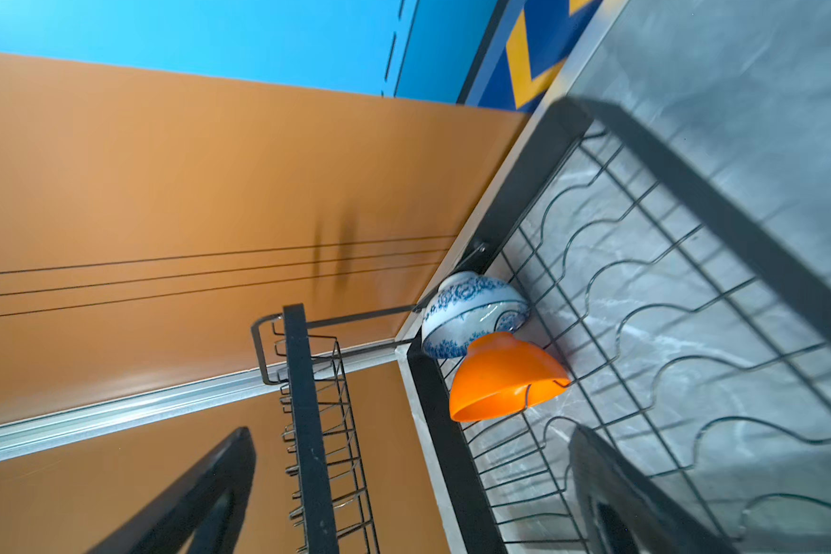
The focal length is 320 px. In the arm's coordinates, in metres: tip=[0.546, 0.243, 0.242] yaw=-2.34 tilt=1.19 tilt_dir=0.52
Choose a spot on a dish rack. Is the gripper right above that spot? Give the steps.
Dish rack: pixel (713, 351)
Where the gripper would land: (757, 327)
Offset right in the picture ≈ -0.017 m
Offset up in the picture ≈ -0.022 m
Picture right, in the arm's axes = (cos(yaw), sin(yaw)) = (cos(-2.34), sin(-2.34)) = (-0.696, -0.718)
Picture up, in the arm's axes = (-sin(yaw), cos(yaw)) = (0.718, -0.696)
Move = offset right × picture right + offset up × picture up = -0.017 × (-0.696, -0.718) + (-0.022) × (0.718, -0.696) = (-0.004, 0.028) m
New position = tip + move = (0.546, 0.243) + (-0.004, 0.028) = (0.542, 0.271) m
Length of the move = √((-0.004)² + 0.028²) = 0.028 m
Lined up (within 0.02 m)? 0.028 ≥ 0.02, so no
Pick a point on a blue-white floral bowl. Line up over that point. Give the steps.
Blue-white floral bowl: pixel (476, 306)
Where the gripper would land: (757, 327)
Offset right in the picture ≈ -0.149 m
Offset up in the picture ≈ -0.026 m, after correcting for the viewing angle (in raw pixels, the point is above the landing spot)
Picture right, in the arm's axes = (cos(yaw), sin(yaw)) = (cos(-2.34), sin(-2.34)) = (-0.696, -0.718)
Picture up, in the arm's axes = (-sin(yaw), cos(yaw)) = (0.718, -0.696)
Move = offset right × picture right + offset up × picture up = -0.149 × (-0.696, -0.718) + (-0.026) × (0.718, -0.696) = (0.085, 0.125) m
New position = tip + move = (0.546, 0.243) + (0.085, 0.125) = (0.631, 0.368) m
Length of the move = √(0.085² + 0.125²) = 0.151 m
Already lined up (within 0.02 m)? 0.151 ≥ 0.02, so no
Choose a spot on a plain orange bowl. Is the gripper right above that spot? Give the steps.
Plain orange bowl: pixel (504, 369)
Where the gripper would land: (757, 327)
Offset right in the picture ≈ -0.114 m
Offset up in the picture ≈ -0.066 m
Picture right, in the arm's axes = (cos(yaw), sin(yaw)) = (cos(-2.34), sin(-2.34)) = (-0.696, -0.718)
Picture up, in the arm's axes = (-sin(yaw), cos(yaw)) = (0.718, -0.696)
Move = offset right × picture right + offset up × picture up = -0.114 × (-0.696, -0.718) + (-0.066) × (0.718, -0.696) = (0.032, 0.128) m
New position = tip + move = (0.546, 0.243) + (0.032, 0.128) = (0.578, 0.371) m
Length of the move = √(0.032² + 0.128²) = 0.132 m
Lined up (within 0.02 m)? 0.132 ≥ 0.02, so no
